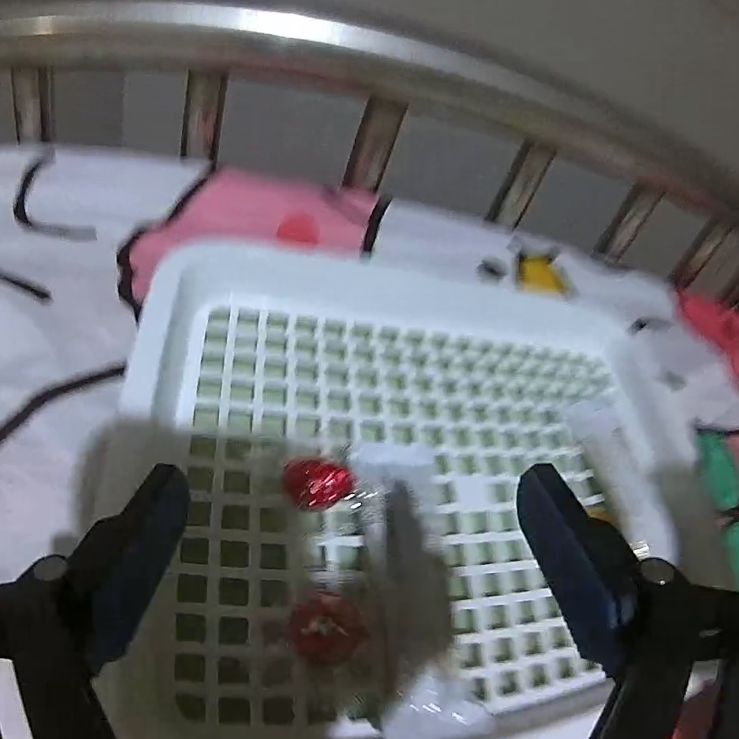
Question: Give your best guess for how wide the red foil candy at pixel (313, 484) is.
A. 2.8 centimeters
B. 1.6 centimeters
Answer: A

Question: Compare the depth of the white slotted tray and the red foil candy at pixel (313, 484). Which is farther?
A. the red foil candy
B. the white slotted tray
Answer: B

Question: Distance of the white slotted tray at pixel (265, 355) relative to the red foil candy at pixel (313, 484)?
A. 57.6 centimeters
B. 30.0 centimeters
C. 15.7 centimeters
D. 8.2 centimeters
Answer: D

